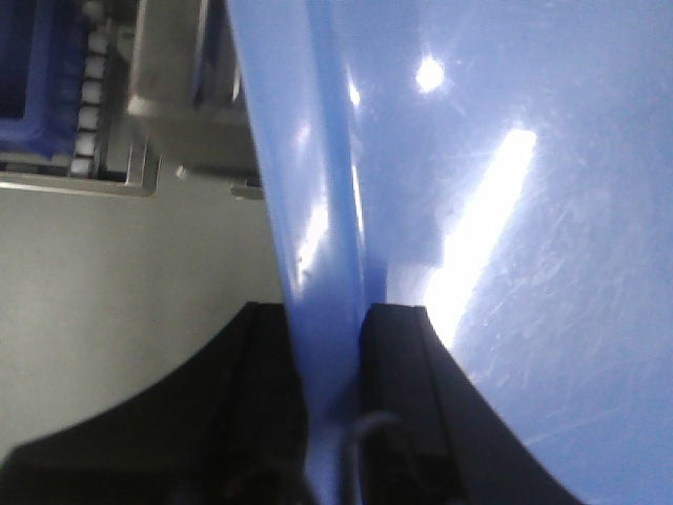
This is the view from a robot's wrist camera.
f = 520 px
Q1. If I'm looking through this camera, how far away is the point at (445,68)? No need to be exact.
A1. 15 cm

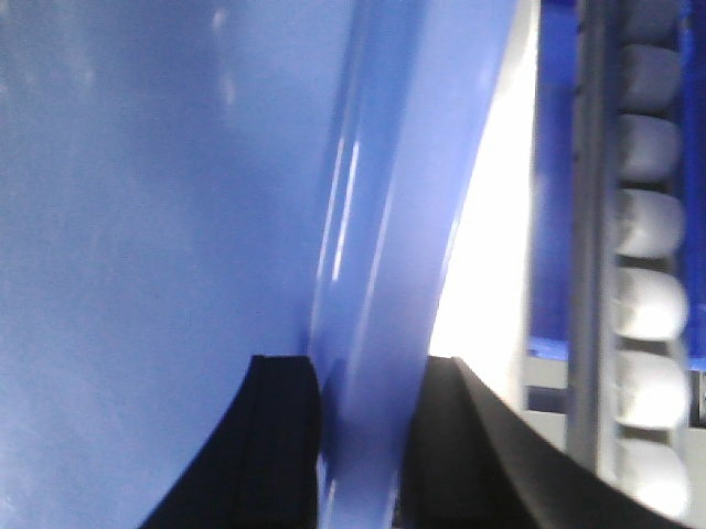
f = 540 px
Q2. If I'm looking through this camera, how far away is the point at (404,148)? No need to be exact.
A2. 10 cm

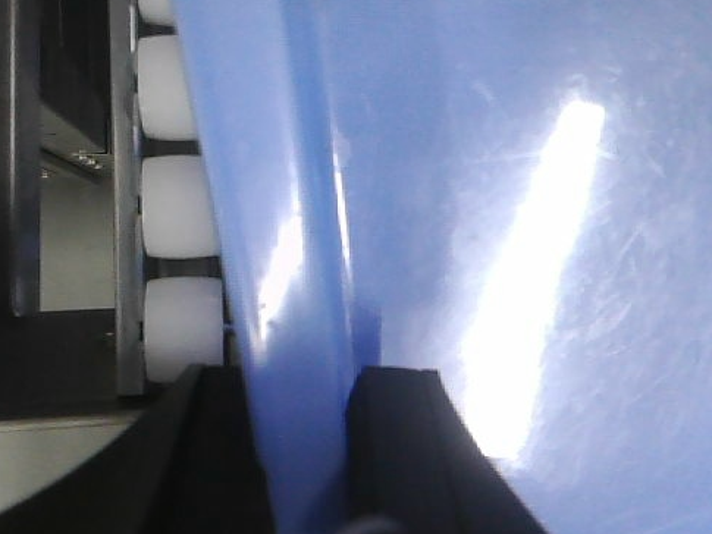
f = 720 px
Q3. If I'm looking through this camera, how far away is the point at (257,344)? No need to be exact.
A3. 10 cm

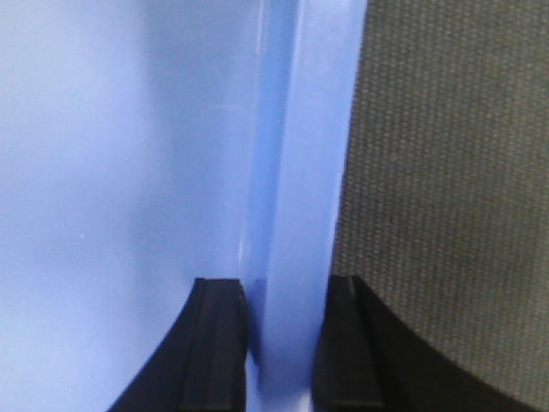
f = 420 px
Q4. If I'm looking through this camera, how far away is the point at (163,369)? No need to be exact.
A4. 7 cm

